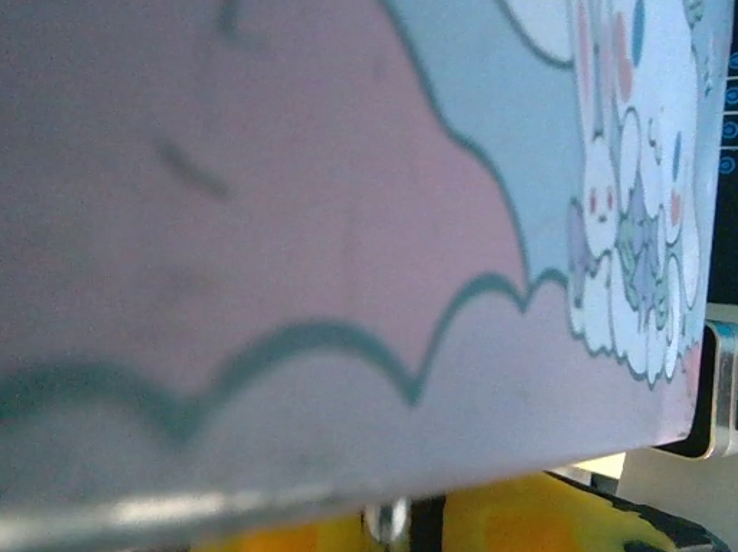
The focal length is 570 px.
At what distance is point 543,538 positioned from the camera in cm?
6.7

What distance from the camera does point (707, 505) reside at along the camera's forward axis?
0.512 ft

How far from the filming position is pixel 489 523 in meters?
0.067

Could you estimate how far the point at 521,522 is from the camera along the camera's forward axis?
68mm

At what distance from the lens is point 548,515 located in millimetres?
70

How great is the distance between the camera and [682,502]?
6.32 inches
